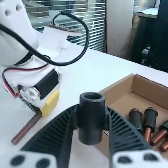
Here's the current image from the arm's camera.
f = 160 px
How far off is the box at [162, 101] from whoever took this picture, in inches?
10.7 inches, roughly.
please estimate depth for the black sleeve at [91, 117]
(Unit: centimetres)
11.7 centimetres, roughly.
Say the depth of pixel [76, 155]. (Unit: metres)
I'd say 0.198 metres.
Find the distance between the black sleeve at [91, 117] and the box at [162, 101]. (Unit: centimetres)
Around 20.4 centimetres.
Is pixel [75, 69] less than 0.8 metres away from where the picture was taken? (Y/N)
Y.
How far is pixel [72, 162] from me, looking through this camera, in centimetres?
About 19.2 centimetres.
